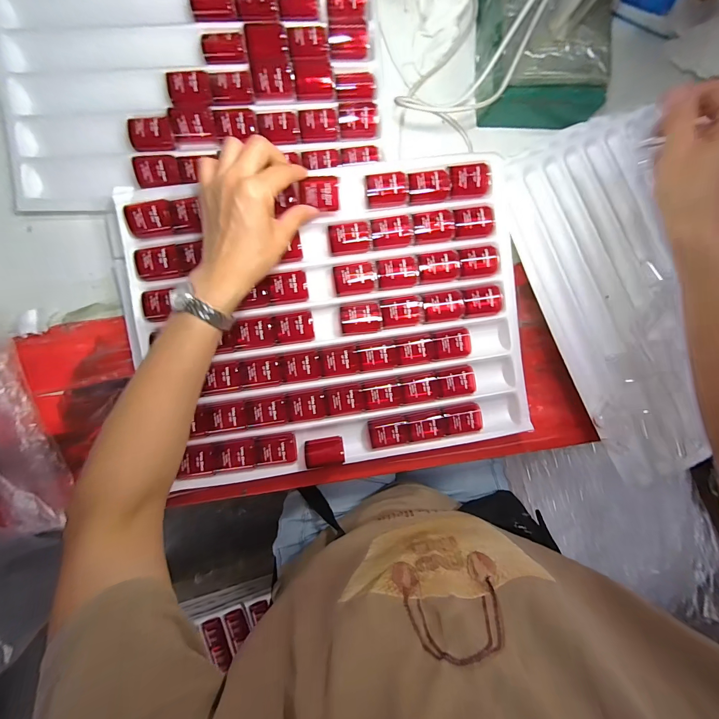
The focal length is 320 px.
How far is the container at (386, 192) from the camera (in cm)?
33.6
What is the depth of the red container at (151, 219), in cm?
31.5
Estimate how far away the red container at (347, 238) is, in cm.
33.6
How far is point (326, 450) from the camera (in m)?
0.336
